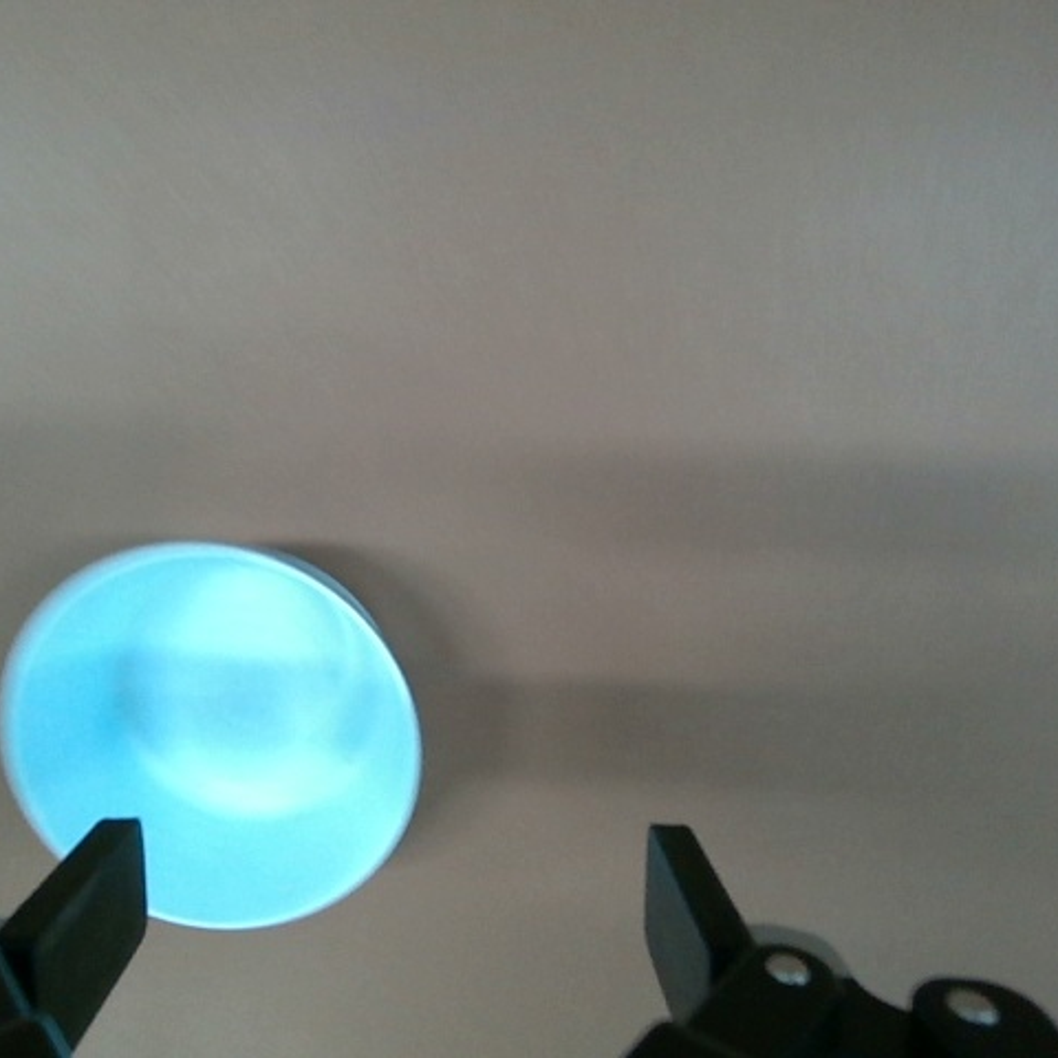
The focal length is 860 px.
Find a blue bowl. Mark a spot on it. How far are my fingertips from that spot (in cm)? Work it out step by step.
Where the fingertips would meet: pixel (403, 843), depth ≈ 16.4 cm
Blue bowl: pixel (206, 693), depth ≈ 27.9 cm
Forward = object depth - fingertip depth = 27.9 - 16.4 = 11.5 cm
Right of the fingertips ≈ -7.2 cm
Down from the fingertips ≈ -0.7 cm
Straight-line distance = √(forward² + right² + down²) = √(11.5² + (-7.2)² + (-0.7)²) = 13.6 cm
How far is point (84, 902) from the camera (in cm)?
12.6
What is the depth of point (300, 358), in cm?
26.2
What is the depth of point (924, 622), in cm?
27.5
